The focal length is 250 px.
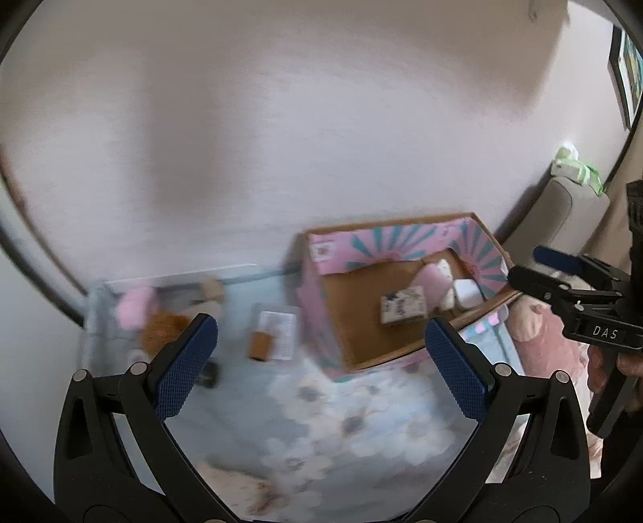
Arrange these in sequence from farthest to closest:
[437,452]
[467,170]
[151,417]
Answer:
[467,170] > [437,452] > [151,417]

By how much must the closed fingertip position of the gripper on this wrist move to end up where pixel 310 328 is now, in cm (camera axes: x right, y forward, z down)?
(-1.0, 15.5, 5.0)

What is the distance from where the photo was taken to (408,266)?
1.186 ft

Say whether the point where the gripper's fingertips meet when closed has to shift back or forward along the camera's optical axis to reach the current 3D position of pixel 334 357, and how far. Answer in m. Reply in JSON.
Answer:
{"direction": "forward", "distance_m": 0.104}

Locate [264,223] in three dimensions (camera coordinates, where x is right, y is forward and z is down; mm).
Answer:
(-65, 292, -41)

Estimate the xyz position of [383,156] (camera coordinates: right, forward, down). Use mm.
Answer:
(72, 249, -111)

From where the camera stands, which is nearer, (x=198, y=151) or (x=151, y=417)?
(x=151, y=417)

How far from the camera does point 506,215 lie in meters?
0.372

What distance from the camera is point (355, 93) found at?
188 millimetres

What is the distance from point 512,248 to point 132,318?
0.732 meters

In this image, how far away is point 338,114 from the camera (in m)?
0.204

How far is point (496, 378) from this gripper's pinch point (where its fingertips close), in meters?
0.093

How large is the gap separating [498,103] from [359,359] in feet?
1.189

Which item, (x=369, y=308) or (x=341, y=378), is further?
(x=369, y=308)

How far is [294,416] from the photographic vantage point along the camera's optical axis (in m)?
0.219

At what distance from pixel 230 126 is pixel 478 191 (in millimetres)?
349

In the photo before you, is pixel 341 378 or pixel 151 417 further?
pixel 341 378

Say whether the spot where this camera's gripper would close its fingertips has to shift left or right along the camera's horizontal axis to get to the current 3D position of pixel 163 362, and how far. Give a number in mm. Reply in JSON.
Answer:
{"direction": "left", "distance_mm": 53}

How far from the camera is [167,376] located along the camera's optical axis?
0.205ft

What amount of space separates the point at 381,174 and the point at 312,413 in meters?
0.276

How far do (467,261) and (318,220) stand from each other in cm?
26.8

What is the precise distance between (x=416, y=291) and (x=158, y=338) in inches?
12.60

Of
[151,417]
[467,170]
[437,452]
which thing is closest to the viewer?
[151,417]

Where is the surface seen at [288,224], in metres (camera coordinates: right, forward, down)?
(-0.037, 0.300, -0.041)

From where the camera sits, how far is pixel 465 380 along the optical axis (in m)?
0.066

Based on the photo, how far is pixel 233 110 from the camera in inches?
7.00

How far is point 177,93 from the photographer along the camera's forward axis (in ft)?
0.483
